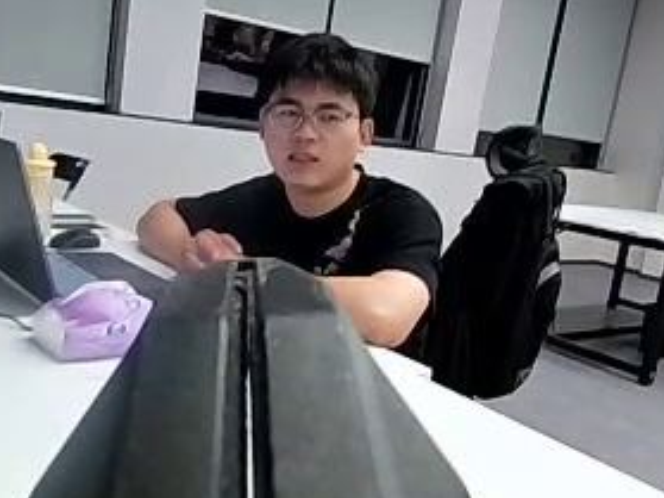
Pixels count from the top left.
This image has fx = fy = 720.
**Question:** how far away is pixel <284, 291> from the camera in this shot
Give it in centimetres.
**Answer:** Approximately 8.6 cm.

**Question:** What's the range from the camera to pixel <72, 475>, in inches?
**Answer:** Approximately 2.5 in.

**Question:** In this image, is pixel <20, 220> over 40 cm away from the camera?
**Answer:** Yes.

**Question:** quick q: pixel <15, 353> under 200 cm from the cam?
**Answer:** Yes.

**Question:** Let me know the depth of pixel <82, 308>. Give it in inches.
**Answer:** Approximately 30.9 in.

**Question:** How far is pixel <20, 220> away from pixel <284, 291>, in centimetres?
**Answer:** Approximately 91.8 cm.

